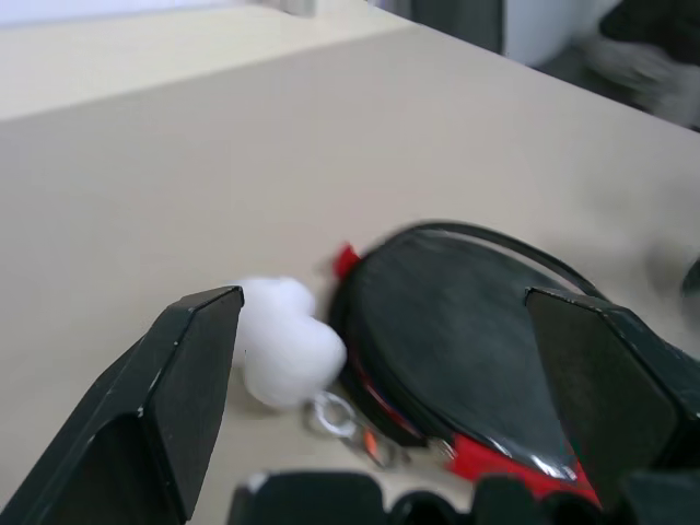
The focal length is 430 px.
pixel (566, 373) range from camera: 3.4 inches
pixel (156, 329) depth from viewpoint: 2.8 inches
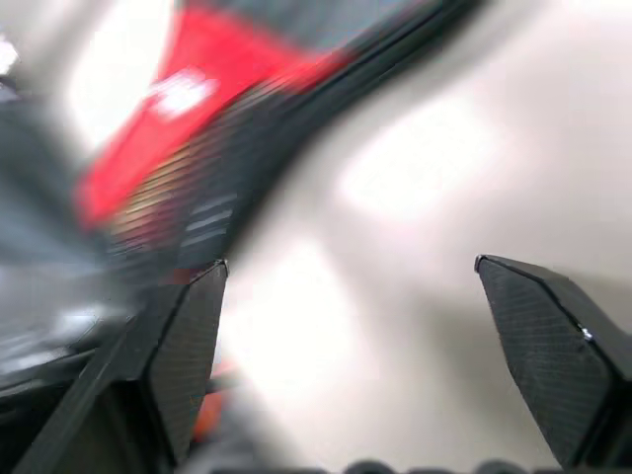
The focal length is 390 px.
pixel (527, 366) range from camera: 3.2 inches
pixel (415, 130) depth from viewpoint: 5.7 inches
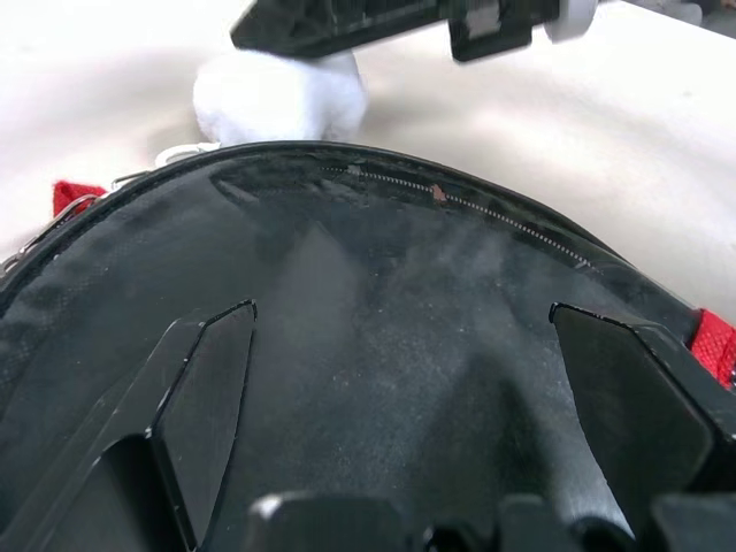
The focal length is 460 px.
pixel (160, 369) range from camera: 2.7 inches
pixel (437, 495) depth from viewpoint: 3.7 inches
